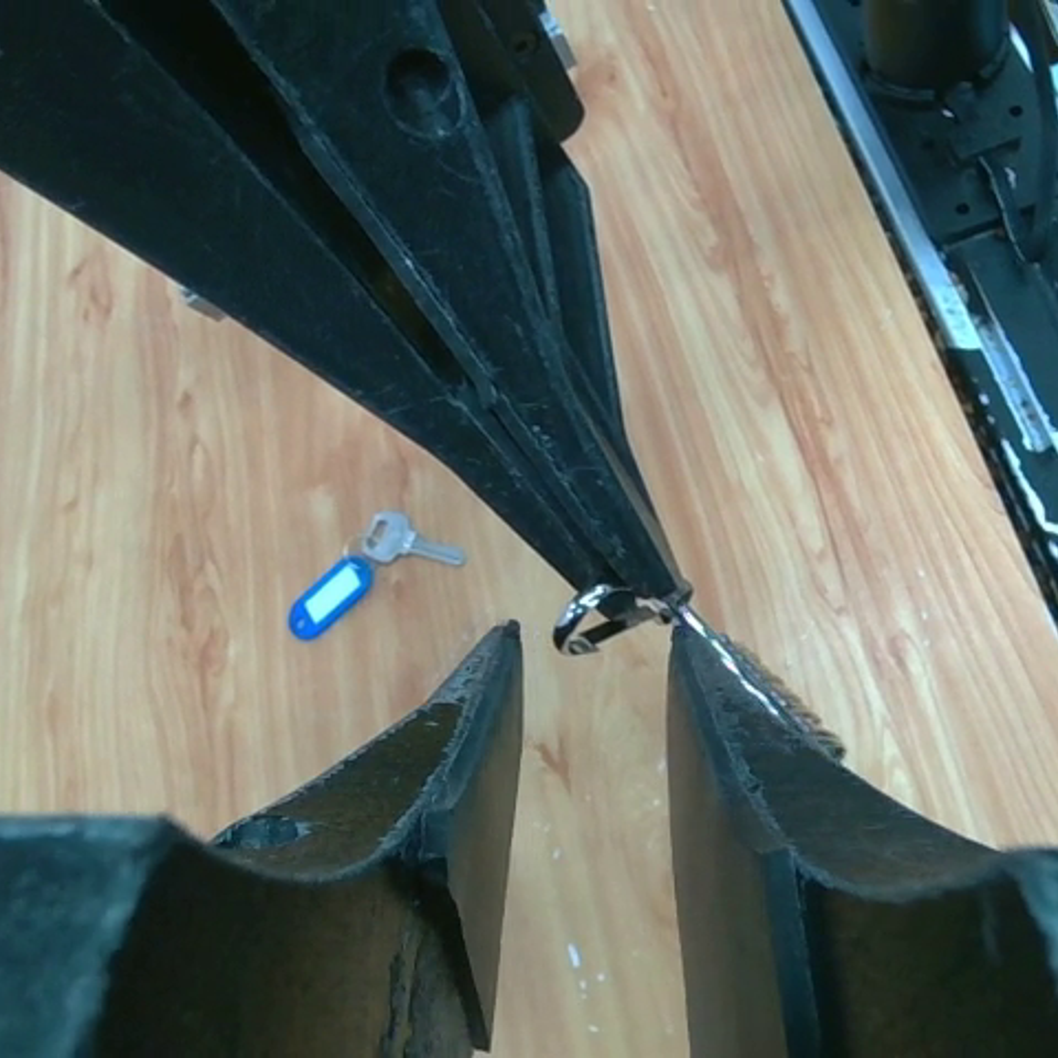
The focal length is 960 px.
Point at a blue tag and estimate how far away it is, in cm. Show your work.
Position in the image: (322, 605)
Endpoints: (293, 632), (369, 562)
Size in pixels = √((369 - 293)² + (632 - 562)²) = 103 px
Physical size ≈ 4.9 cm
Distance = focal length × physical size / size in pixels = 960 × 4.9 / 103 = 45.7 cm
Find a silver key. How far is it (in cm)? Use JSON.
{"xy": [389, 541], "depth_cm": 44.8}
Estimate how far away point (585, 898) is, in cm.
37.2
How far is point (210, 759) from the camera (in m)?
0.438
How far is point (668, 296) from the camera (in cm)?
45.7
